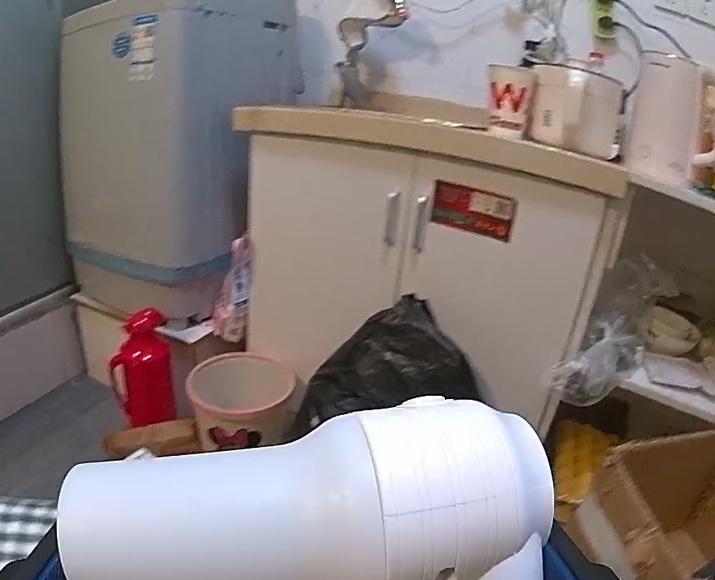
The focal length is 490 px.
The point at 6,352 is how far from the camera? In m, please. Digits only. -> 1.08
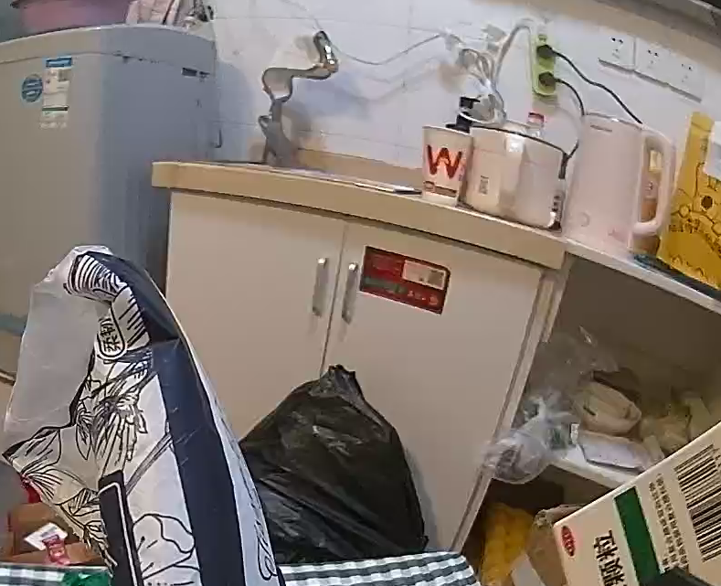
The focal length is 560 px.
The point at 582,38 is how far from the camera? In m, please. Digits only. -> 1.13
